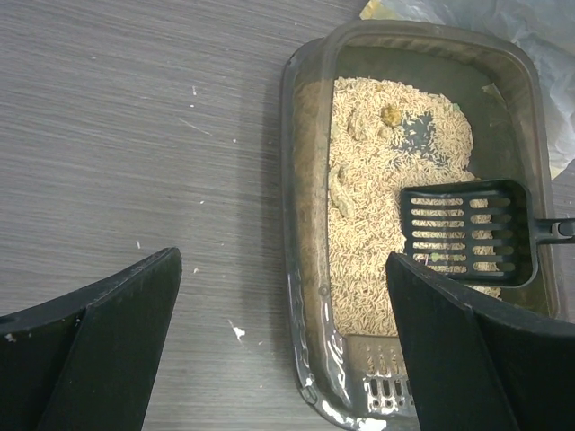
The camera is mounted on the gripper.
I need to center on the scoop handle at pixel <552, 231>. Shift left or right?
Right.

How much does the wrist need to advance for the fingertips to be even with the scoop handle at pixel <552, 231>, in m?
0.104 metres.

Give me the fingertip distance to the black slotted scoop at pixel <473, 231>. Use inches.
10.7 inches.

